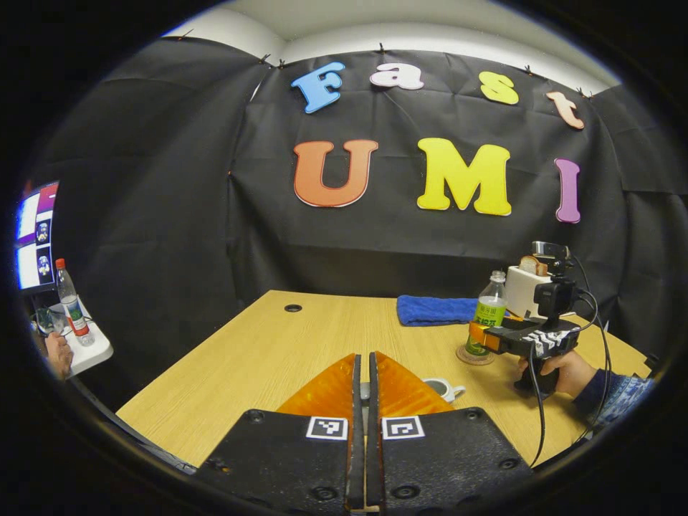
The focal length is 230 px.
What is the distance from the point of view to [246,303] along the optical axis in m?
0.837

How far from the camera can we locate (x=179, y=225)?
0.594 m

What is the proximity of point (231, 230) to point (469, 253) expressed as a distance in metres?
0.844

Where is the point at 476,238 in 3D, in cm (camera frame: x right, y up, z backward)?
(42.5, 7.5, -64.5)

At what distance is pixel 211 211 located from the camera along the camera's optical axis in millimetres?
707

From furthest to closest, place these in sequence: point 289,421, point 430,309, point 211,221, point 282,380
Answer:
point 211,221
point 430,309
point 282,380
point 289,421

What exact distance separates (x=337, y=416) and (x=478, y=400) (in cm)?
32.2

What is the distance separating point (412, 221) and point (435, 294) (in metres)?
0.284

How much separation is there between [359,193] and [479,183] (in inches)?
16.07

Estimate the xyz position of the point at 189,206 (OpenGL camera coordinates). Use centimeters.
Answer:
(-52.0, 19.8, -62.2)

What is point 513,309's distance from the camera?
1.785ft

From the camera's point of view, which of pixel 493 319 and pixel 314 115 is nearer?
pixel 493 319

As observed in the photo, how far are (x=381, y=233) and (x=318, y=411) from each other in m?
0.670

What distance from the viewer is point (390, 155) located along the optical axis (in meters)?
0.696

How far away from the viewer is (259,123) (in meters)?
0.756

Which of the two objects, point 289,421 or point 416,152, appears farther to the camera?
point 416,152

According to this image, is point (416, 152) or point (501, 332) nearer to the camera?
point (501, 332)

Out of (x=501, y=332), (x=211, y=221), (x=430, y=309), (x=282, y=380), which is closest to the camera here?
(x=501, y=332)

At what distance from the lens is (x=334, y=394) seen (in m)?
0.094

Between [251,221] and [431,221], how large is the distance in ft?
2.089

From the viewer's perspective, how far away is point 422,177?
0.674 meters

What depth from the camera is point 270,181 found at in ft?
2.521

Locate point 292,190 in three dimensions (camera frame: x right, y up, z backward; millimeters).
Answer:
(-185, 270, -770)
